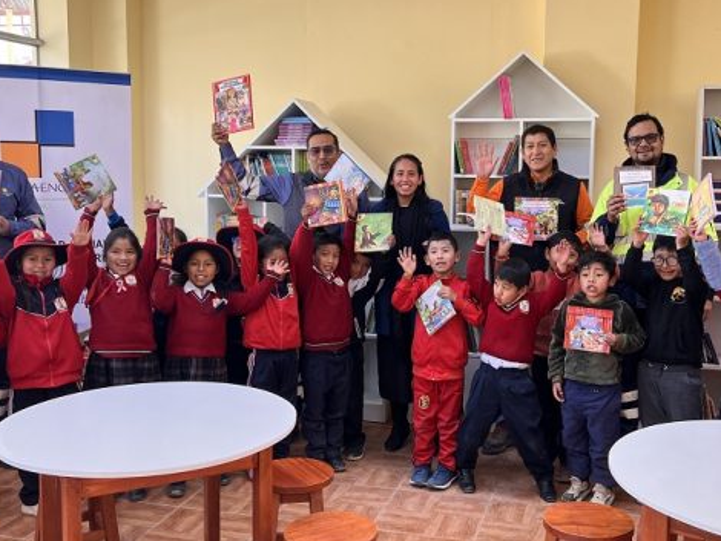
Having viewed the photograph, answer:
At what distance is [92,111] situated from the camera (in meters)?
4.65

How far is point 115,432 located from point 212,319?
4.49 ft

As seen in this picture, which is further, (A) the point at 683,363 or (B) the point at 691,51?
(B) the point at 691,51

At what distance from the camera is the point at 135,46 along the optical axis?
6002mm

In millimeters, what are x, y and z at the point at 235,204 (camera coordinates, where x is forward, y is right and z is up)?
(3819, -614, 328)

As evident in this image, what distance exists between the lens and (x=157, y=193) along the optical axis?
6186mm

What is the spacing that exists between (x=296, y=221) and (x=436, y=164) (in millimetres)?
1354

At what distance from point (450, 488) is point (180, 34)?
403cm

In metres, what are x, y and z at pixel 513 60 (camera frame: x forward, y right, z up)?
(4.75, 0.97, 1.34)

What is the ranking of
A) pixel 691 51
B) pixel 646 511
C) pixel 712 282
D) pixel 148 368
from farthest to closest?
1. pixel 691 51
2. pixel 148 368
3. pixel 712 282
4. pixel 646 511

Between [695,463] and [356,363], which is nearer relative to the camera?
[695,463]

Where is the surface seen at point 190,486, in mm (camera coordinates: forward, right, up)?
(3924, -838, -1074)

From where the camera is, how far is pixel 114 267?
3.70 metres

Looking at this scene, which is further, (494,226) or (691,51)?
(691,51)

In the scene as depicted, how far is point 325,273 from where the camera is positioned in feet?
13.1

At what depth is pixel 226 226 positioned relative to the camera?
4375mm

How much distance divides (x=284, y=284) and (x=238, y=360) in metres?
0.61

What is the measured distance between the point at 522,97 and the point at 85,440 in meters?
3.71

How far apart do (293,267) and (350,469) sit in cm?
113

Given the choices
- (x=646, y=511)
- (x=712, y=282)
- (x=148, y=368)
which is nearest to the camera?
(x=646, y=511)

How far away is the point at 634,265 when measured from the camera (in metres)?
3.56

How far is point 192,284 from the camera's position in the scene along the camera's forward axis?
12.5ft

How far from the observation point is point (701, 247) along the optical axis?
3.15 metres
